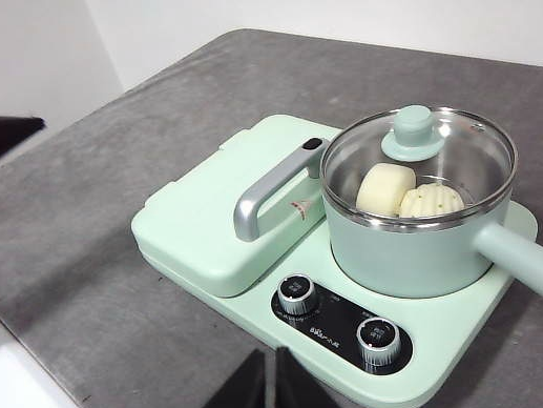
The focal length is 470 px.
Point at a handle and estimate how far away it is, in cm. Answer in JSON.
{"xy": [309, 153], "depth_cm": 47.4}
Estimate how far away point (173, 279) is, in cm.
51.0
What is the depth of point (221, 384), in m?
0.453
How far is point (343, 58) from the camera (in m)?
0.888
